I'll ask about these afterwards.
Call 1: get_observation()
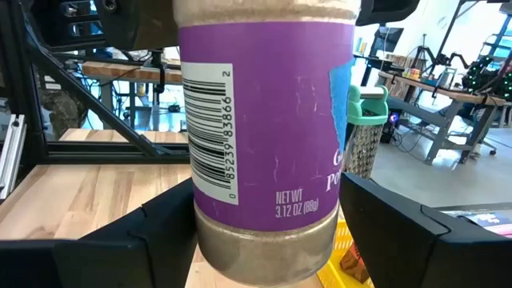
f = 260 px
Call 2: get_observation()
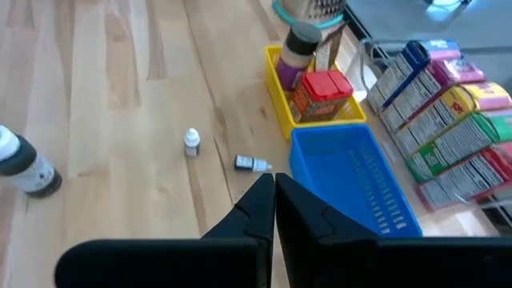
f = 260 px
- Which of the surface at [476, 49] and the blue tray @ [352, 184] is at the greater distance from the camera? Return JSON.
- {"answer": "surface at [476, 49]"}
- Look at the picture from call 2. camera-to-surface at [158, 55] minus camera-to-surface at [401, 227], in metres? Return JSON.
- {"answer_m": 0.12}
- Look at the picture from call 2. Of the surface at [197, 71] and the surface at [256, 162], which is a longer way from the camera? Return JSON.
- {"answer": "surface at [197, 71]"}
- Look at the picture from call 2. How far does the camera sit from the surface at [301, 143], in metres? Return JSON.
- {"answer_m": 0.34}
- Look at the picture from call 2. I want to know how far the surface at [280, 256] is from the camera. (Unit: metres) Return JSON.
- {"answer_m": 0.29}
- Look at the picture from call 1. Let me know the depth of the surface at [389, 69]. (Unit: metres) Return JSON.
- {"answer_m": 3.77}
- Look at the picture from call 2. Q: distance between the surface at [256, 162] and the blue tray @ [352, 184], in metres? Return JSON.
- {"answer_m": 0.14}
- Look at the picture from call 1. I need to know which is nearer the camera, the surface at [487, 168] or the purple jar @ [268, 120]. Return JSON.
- {"answer": "purple jar @ [268, 120]"}
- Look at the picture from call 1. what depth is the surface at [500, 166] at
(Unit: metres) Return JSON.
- {"answer_m": 3.31}
